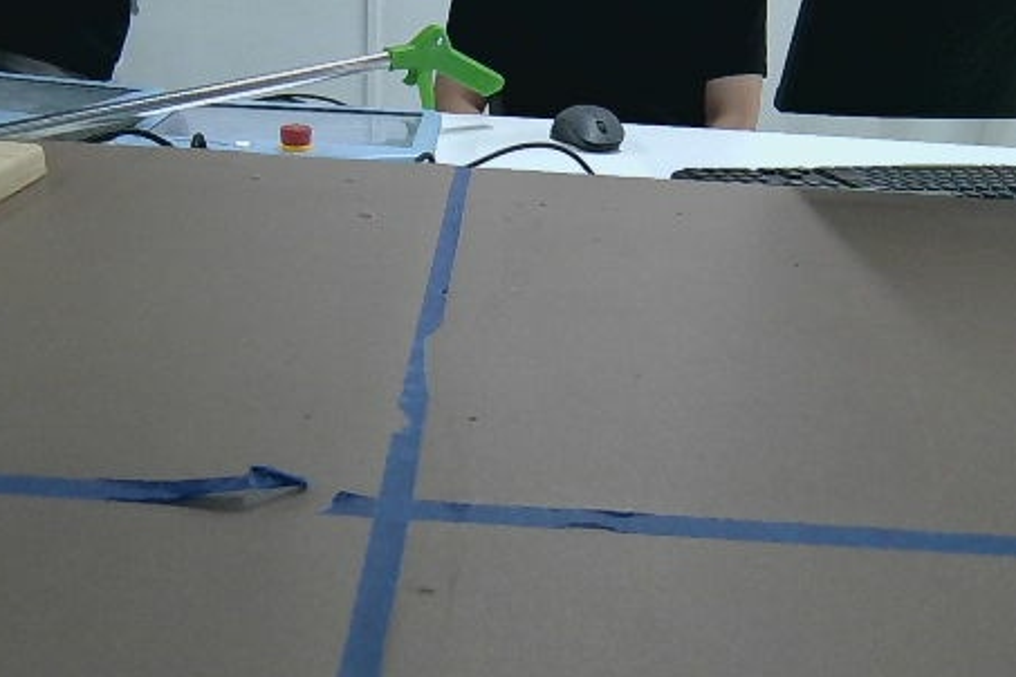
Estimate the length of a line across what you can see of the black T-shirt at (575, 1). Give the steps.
True span ≈ 46.6 cm
Opposite edges: (454, 1), (765, 1)
Span in pixels = 765 − 454 = 311 px
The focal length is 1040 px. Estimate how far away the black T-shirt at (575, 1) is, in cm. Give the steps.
Distance from the camera = focal length × true span ÷ span in pixels = 1040 × 46.6 ÷ 311 = 155.8 cm
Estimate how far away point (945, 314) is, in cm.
46.9
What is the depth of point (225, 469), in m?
0.313
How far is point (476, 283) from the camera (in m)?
0.469
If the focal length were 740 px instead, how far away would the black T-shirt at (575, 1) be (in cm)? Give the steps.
Distance from the camera = focal length × true span ÷ span in pixels = 740 × 46.6 ÷ 311 = 110.9 cm
